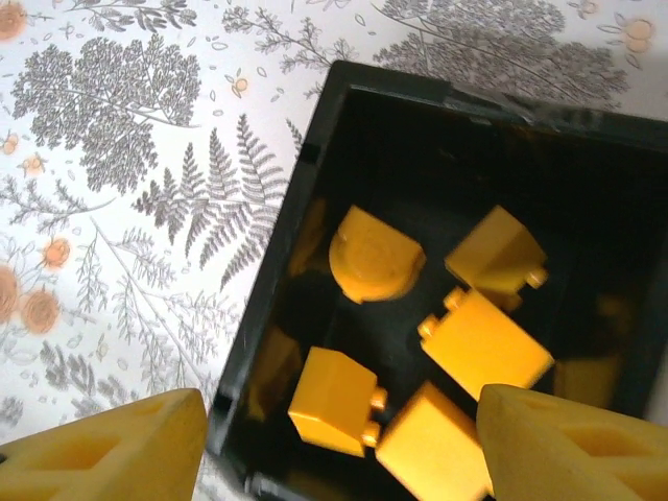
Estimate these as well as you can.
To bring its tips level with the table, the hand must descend 11.1 centimeters.
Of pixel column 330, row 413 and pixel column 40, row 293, pixel column 330, row 413 is higher.
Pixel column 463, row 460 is 3.4 centimeters above the table.
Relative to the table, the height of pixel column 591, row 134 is 7.8 centimeters.
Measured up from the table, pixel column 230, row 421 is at 7.8 centimeters.
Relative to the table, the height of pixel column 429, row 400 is 3.3 centimeters.
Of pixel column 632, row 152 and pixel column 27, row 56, pixel column 632, row 152 is higher.
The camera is 20.5 centimeters above the table.
